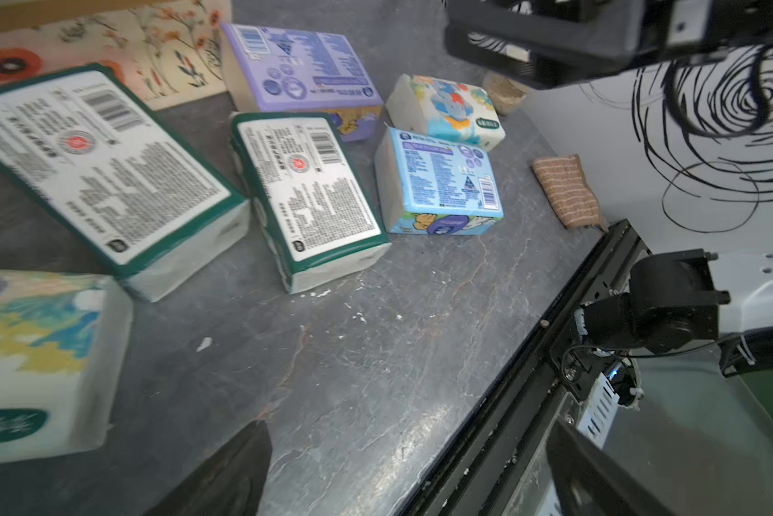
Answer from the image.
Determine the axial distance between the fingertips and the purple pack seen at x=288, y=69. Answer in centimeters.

27.3

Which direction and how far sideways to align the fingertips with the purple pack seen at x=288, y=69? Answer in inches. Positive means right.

-4.6

